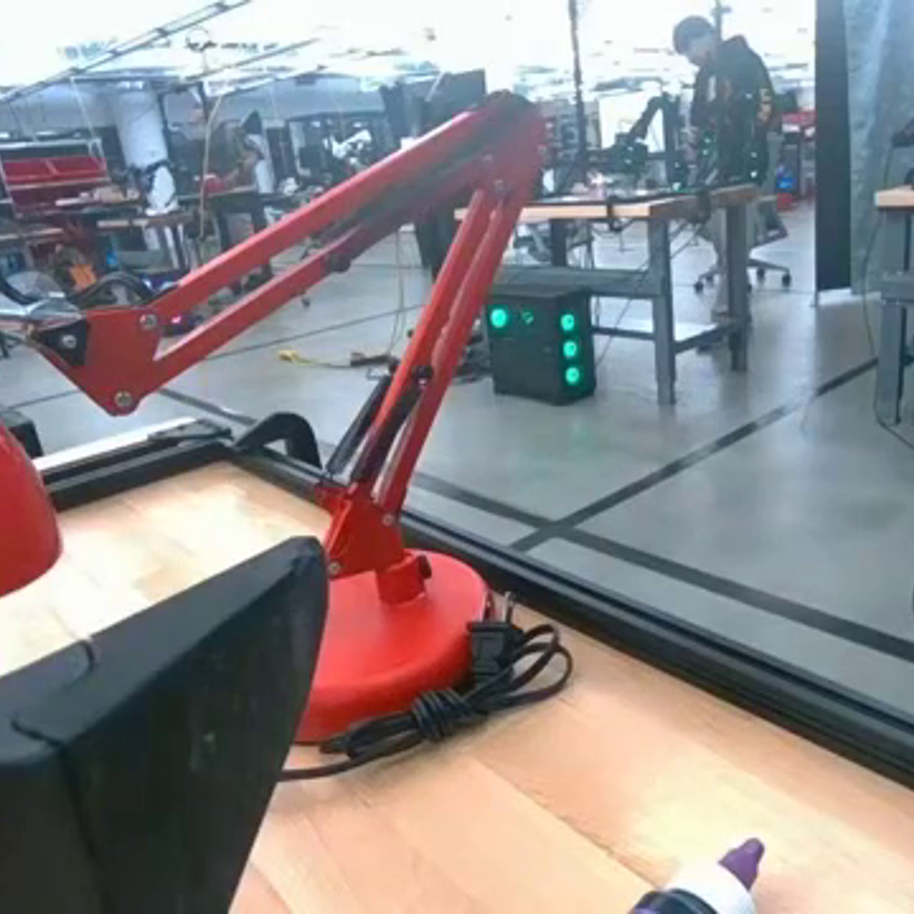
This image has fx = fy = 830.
the white cap left/right of gripper: right
distance from camera to the white cap: 25.2 cm
the white cap vertical alignment error from the tool axis, hand camera: 15.6 cm down
